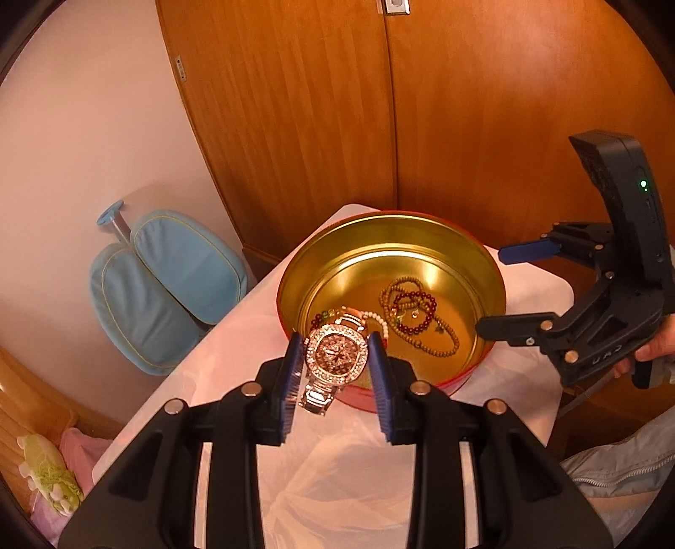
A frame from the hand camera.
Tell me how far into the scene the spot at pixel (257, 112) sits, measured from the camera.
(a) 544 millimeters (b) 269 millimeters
a
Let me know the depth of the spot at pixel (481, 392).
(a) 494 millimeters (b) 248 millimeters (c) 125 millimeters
b
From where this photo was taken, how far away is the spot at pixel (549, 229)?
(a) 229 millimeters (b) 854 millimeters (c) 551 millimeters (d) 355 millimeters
d
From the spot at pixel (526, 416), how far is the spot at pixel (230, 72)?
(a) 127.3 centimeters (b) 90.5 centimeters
b
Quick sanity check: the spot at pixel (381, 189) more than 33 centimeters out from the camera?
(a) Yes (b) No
a
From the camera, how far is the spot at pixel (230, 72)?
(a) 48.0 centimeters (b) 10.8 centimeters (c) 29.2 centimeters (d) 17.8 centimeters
a
